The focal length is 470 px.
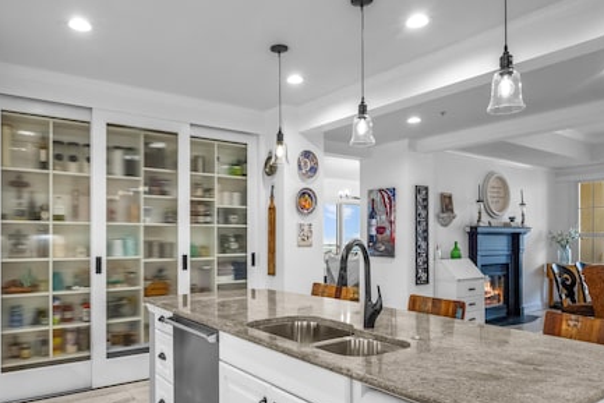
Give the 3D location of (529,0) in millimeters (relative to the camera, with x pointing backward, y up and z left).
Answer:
(-2651, 1118, -1258)

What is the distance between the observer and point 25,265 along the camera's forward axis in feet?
12.4

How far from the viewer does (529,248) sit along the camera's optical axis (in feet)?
27.5

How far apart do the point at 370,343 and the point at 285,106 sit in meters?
3.22

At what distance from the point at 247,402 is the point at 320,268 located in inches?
118

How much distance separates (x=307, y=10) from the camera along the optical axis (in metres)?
2.79

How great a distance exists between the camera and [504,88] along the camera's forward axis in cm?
211

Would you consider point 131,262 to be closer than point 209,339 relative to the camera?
No

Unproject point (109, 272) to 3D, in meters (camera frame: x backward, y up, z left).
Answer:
(-4.17, -0.65, 1.76)

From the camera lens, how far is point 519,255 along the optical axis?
26.0 feet

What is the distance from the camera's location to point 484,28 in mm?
3026

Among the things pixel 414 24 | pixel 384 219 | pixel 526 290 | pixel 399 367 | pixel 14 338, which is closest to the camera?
pixel 399 367

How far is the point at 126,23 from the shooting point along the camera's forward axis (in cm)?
289

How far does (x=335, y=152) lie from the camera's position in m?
6.56

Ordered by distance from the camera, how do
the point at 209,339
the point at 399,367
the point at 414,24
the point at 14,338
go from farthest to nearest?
the point at 14,338, the point at 414,24, the point at 209,339, the point at 399,367

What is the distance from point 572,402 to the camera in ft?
4.34

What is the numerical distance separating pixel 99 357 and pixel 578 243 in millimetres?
8113

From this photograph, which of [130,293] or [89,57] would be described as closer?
[89,57]

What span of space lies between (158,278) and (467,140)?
3.92 metres

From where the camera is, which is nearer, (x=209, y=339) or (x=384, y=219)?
(x=209, y=339)

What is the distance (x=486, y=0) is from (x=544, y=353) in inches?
74.9

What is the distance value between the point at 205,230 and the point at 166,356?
2.02m

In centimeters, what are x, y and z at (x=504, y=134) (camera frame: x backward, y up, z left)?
(-538, 76, -226)
